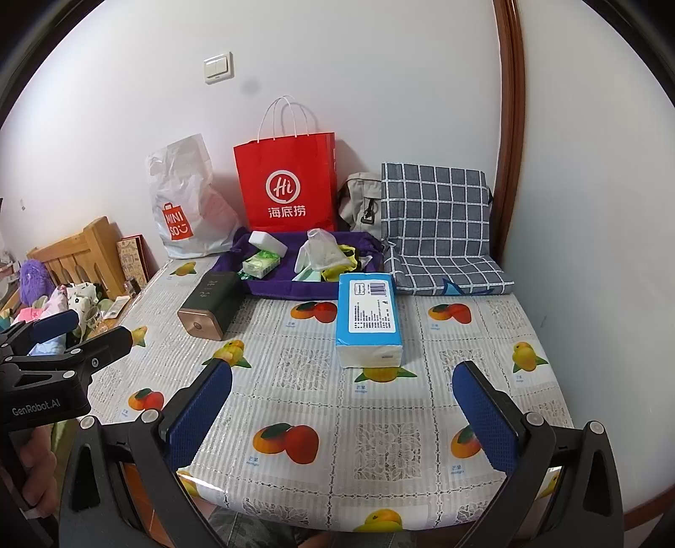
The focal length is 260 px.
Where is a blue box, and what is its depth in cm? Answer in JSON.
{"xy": [369, 339], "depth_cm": 33.6}
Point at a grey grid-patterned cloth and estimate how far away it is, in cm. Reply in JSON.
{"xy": [434, 210], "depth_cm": 54.0}
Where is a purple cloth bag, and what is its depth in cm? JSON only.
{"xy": [277, 284], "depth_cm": 47.7}
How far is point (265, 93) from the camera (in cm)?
53.4
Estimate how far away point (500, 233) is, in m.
0.684
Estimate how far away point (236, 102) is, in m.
0.542
